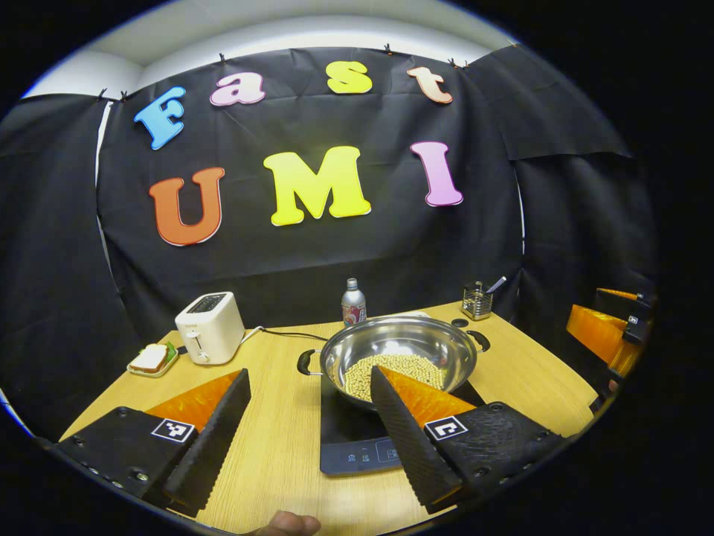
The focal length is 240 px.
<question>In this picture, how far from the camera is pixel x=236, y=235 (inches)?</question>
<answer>Estimated at 30.8 in.</answer>
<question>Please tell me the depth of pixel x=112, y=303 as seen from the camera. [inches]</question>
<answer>Somewhere near 22.9 in.</answer>
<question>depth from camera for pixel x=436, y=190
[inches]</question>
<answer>I'd say 32.1 in.</answer>
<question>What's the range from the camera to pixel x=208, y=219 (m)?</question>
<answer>I'd say 0.747 m.</answer>
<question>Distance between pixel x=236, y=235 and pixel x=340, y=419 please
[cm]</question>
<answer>approx 75.5 cm</answer>
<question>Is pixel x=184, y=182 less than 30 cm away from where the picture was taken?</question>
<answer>Nope</answer>
